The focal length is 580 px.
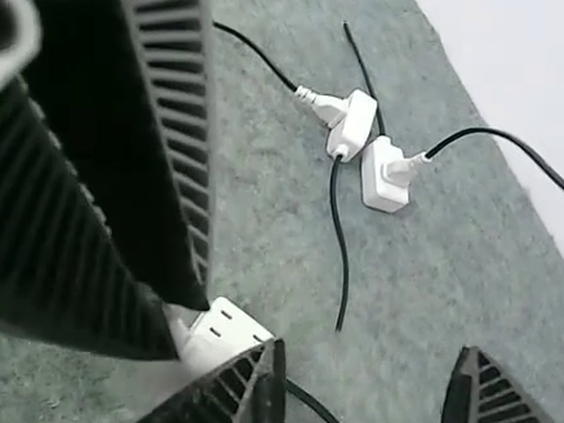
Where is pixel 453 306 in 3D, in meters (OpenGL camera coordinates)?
(0.122, -0.068, -0.404)

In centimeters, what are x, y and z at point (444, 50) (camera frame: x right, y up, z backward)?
(14.9, 14.7, -53.6)

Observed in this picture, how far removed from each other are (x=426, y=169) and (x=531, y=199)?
0.388ft

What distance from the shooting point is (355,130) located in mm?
402

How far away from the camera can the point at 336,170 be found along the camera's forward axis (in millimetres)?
404

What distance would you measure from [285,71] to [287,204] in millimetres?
109

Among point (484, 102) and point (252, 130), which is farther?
point (484, 102)

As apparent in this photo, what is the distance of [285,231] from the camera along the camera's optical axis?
0.365 m

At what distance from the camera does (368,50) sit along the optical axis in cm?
48.2

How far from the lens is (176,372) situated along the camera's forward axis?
0.973 ft

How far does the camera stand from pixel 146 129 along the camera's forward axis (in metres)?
0.081

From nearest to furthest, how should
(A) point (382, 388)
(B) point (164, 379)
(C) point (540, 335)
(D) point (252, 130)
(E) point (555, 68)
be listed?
(B) point (164, 379), (A) point (382, 388), (D) point (252, 130), (C) point (540, 335), (E) point (555, 68)

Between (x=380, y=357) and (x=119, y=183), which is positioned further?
(x=380, y=357)

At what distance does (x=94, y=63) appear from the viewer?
7.7 centimetres

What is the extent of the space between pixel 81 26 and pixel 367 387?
30.7cm

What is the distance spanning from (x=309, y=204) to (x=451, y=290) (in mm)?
124

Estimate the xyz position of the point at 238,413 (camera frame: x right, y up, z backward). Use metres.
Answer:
(-0.008, -0.035, -0.101)

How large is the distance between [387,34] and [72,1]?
0.465 m

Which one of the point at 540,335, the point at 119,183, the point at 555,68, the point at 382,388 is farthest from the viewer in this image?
the point at 555,68

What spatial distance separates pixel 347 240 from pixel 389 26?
0.735 ft

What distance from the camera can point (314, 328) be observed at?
1.126ft

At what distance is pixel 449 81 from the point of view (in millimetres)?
518

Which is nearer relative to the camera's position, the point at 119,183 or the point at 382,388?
the point at 119,183
